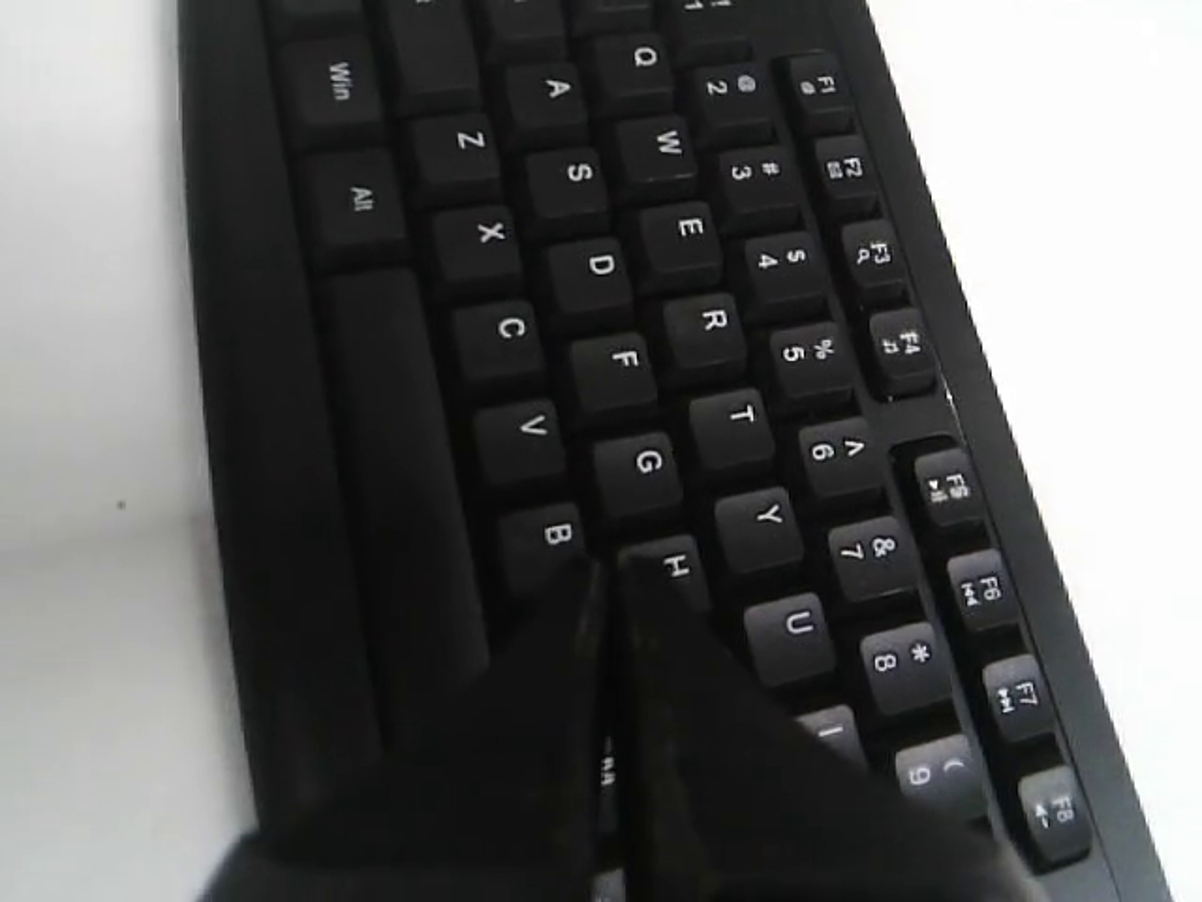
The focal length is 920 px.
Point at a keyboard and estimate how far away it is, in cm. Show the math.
Pixel: (570, 280)
Opposite edges: (211, 451), (1015, 451)
Apparent size = 1015 - 211 = 804 px
True size ≈ 14.8 cm
Distance from the camera = focal length * true size / apparent size = 920 * 14.8 / 804 = 16.9 cm
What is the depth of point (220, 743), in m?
0.16
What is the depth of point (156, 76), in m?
0.18
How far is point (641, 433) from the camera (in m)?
0.16
